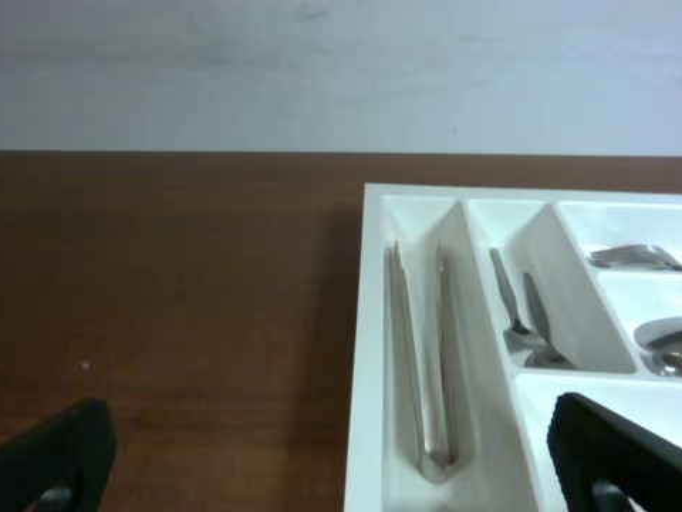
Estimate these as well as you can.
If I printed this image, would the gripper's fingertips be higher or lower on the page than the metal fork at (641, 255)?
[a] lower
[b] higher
a
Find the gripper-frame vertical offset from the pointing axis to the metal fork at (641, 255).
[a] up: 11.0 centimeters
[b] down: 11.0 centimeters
b
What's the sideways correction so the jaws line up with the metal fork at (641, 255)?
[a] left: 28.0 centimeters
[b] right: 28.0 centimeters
b
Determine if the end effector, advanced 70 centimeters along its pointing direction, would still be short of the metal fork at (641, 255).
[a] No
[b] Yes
a
